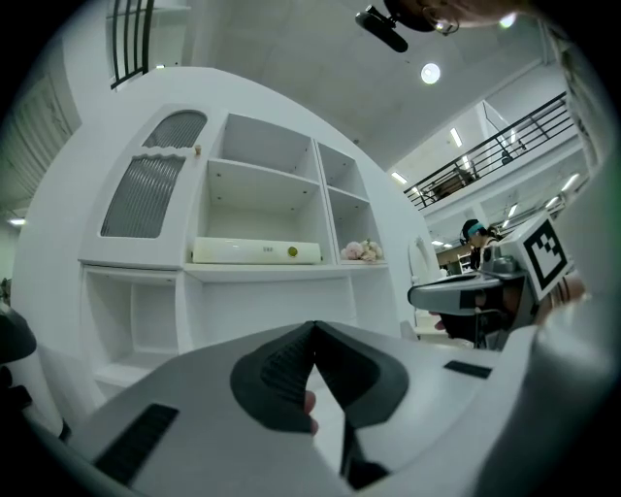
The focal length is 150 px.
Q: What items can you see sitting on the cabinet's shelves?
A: A long cream box-like object and a pale pink bundle.
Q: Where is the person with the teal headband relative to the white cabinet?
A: To the right of it, in the background.
Q: the flat cream slab at (x=257, y=251) how wide
Give it in millimetres.
A: 58 mm
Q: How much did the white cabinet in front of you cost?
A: I can't tell from the photo.
